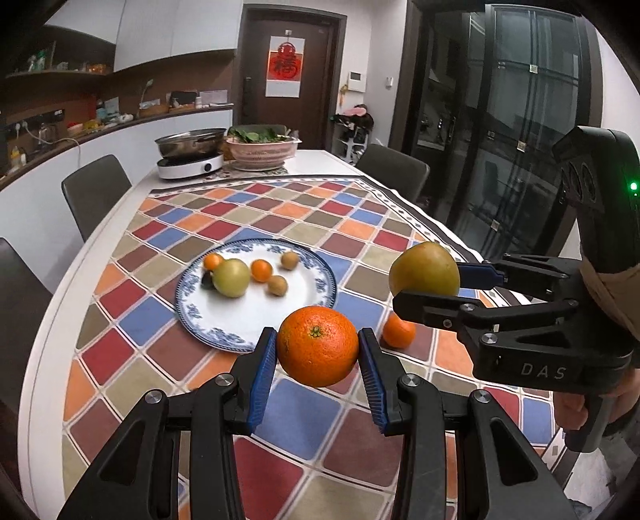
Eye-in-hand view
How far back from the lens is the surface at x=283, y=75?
Around 178.1 centimeters
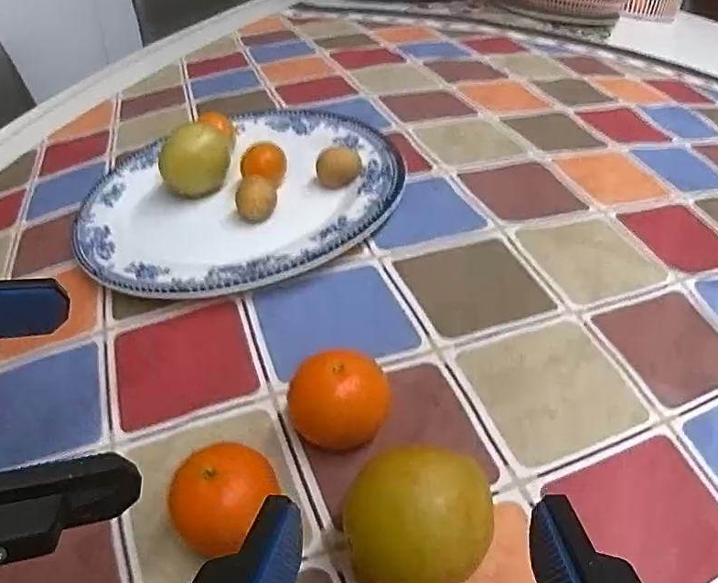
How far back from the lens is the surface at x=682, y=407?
Around 22.3 centimeters
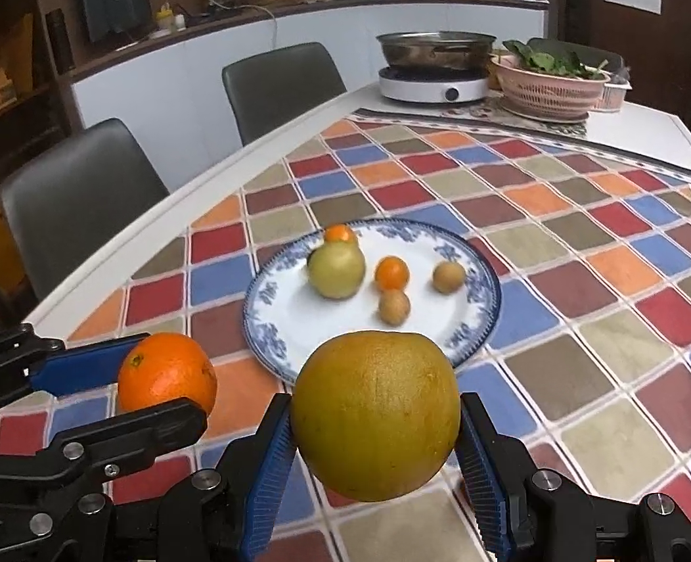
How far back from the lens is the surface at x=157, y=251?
Around 46.5 centimeters
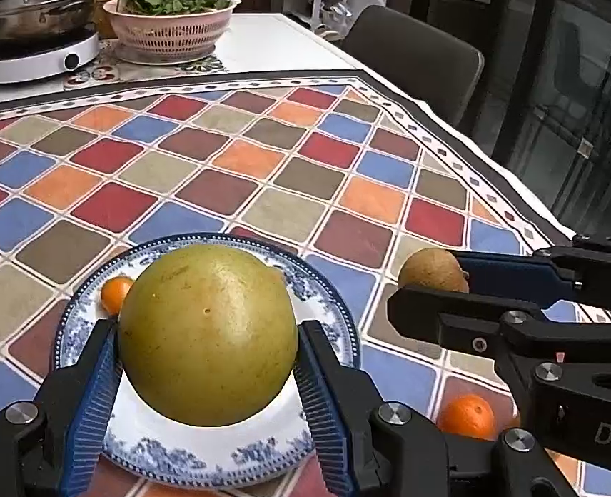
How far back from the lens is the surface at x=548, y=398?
Around 8.6 centimeters
